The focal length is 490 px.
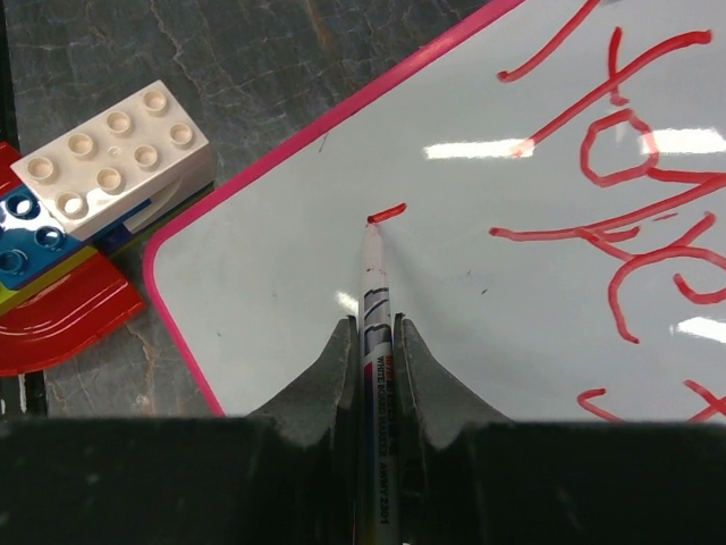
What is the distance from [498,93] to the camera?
0.16 metres

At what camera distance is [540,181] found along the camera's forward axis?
0.17m

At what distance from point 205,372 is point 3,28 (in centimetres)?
20.4

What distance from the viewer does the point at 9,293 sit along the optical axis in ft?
0.67

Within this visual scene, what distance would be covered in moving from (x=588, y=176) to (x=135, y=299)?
0.21 m

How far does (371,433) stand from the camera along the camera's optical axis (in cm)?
11.2

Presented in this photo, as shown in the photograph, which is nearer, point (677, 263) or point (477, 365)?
point (677, 263)

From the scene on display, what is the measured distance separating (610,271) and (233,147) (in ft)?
0.69

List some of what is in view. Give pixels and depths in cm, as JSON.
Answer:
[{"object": "board", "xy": [281, 295], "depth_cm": 21.3}, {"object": "white whiteboard marker", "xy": [373, 298], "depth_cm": 15.1}]

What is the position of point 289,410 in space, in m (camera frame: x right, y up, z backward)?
(-0.012, -0.023, -0.081)

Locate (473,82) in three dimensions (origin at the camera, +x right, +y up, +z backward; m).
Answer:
(0.038, 0.065, -0.166)

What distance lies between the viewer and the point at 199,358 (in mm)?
237

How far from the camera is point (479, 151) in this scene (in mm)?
171

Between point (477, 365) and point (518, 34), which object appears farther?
point (477, 365)

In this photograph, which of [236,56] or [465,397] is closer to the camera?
[465,397]

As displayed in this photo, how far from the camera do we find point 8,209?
196mm

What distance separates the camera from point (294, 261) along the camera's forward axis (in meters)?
0.21

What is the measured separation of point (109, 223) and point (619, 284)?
0.20 m
